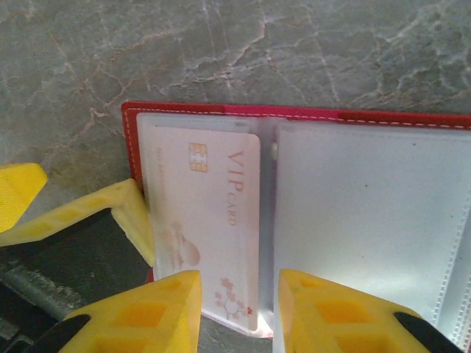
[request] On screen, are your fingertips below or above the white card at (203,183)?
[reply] below
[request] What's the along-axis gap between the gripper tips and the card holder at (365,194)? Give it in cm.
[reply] 1.1 centimetres
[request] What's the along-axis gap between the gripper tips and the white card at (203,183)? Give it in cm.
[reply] 3.6 centimetres
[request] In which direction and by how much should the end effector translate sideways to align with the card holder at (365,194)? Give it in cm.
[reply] right by 4.0 centimetres
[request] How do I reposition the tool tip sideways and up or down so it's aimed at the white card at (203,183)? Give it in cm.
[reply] left by 1.5 centimetres, then up by 1.8 centimetres
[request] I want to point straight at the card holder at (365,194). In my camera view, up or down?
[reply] up
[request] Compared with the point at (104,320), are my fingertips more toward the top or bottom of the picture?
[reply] top
